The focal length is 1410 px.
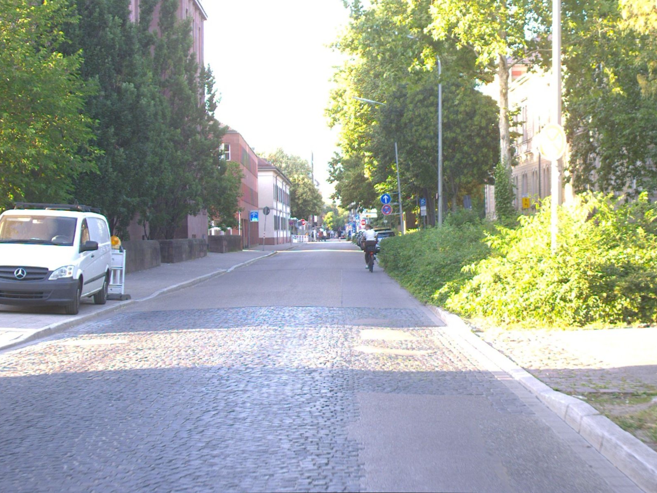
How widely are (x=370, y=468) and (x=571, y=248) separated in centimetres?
1255

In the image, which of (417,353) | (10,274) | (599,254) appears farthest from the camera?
(10,274)

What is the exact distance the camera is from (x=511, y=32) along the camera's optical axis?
3924 cm

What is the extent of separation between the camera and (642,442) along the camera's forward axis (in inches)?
346

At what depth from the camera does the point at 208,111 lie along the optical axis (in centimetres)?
6955

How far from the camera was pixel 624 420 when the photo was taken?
32.8 feet

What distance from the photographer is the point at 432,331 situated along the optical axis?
2036 centimetres

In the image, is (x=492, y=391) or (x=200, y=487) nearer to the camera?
(x=200, y=487)

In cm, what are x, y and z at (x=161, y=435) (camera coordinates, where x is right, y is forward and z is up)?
(-117, 990, -132)

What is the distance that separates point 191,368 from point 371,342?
4.07 metres

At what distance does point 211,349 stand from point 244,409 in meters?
5.76

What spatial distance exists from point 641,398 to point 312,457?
4.24 m

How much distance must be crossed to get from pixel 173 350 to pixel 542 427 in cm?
748

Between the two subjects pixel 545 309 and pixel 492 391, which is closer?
pixel 492 391

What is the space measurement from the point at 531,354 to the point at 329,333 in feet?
14.1

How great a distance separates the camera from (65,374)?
1455 centimetres

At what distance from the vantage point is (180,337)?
19268mm

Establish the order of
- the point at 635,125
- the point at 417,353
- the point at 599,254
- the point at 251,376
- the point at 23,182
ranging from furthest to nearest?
the point at 635,125 → the point at 23,182 → the point at 599,254 → the point at 417,353 → the point at 251,376

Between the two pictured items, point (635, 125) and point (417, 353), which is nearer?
point (417, 353)

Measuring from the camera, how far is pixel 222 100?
69.7m

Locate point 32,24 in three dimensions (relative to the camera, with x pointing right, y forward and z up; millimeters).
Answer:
(-6106, 29103, 4545)

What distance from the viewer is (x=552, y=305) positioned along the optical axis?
20.9 meters

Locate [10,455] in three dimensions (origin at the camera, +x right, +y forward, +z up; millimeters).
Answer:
(-2082, 9257, -1359)
